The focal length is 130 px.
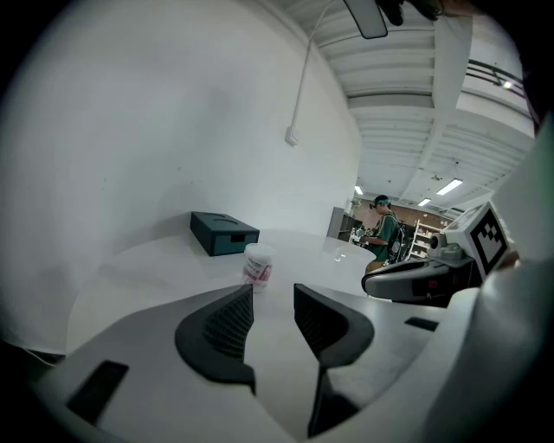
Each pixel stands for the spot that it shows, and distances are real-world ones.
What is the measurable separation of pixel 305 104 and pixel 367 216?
17.245 ft

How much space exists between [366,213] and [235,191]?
220.67 inches

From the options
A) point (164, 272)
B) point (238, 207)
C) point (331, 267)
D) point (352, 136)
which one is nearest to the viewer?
point (164, 272)

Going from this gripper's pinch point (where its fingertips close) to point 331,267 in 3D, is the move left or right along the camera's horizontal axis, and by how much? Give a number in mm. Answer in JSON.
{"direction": "right", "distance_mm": 173}

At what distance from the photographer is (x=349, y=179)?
1.776 meters

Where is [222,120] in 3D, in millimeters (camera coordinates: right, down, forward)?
(-212, -406, 424)

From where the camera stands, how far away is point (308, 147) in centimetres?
86.1

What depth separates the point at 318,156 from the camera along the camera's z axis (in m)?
0.984

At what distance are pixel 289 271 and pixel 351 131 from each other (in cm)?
210.6

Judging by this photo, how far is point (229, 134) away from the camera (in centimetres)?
46.4

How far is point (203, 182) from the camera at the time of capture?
17.75 inches

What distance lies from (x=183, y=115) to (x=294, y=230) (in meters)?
0.928

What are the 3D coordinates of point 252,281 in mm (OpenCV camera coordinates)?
(-40, 102, 209)

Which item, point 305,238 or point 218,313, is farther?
point 305,238

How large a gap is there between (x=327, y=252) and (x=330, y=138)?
110.0 centimetres

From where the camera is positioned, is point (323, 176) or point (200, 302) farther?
point (323, 176)

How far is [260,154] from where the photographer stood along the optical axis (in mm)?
602

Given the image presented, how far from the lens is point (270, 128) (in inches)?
23.35

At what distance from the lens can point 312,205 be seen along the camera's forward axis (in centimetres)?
109.3

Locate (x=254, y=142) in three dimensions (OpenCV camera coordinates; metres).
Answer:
(-0.103, -0.376, 0.554)

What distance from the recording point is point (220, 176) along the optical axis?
49.1cm

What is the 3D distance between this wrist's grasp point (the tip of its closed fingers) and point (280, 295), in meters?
0.144

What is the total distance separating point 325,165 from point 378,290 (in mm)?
1225

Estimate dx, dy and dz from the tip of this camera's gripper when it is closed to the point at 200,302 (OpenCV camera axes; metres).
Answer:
(-0.062, 0.005, -0.032)

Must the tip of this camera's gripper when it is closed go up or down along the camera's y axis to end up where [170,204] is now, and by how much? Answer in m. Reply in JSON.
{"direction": "up", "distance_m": 0.115}

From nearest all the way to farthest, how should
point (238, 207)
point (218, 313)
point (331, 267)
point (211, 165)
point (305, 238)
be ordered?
point (218, 313)
point (331, 267)
point (211, 165)
point (238, 207)
point (305, 238)

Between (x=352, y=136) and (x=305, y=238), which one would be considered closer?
(x=305, y=238)
